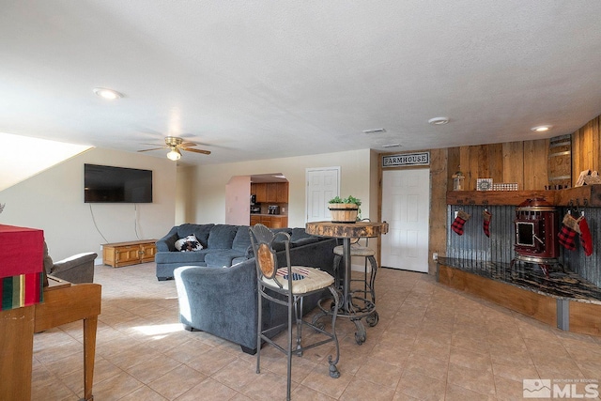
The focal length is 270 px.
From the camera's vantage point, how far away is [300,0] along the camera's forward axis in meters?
1.38

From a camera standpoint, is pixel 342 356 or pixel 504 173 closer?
pixel 342 356

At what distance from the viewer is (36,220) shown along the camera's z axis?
4.57 metres

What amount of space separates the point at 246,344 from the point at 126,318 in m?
1.51

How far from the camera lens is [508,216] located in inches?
169

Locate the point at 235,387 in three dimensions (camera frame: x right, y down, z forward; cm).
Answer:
(-43, 122, 179)

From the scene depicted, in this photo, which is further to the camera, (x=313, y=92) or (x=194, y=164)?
(x=194, y=164)

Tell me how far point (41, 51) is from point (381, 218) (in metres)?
5.18

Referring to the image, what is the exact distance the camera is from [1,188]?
14.1 feet

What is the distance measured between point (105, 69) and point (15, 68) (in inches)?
26.4

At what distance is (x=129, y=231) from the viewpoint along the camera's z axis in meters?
5.77

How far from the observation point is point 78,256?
9.54 ft

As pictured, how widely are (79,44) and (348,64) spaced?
71.0 inches

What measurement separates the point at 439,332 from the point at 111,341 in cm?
298

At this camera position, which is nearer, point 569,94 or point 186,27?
point 186,27

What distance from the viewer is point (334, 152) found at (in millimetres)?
5387

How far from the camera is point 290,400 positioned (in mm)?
1665

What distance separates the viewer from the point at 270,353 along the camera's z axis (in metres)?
2.22

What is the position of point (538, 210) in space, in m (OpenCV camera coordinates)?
(3.06, 0.13, 3.52)

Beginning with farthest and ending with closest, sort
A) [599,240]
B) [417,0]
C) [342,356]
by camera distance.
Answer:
[599,240]
[342,356]
[417,0]

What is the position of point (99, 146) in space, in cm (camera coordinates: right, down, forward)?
(-381, -101, 518)

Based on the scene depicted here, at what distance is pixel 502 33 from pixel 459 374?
88.9 inches

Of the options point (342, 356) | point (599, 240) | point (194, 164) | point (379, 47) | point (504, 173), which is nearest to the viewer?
point (379, 47)
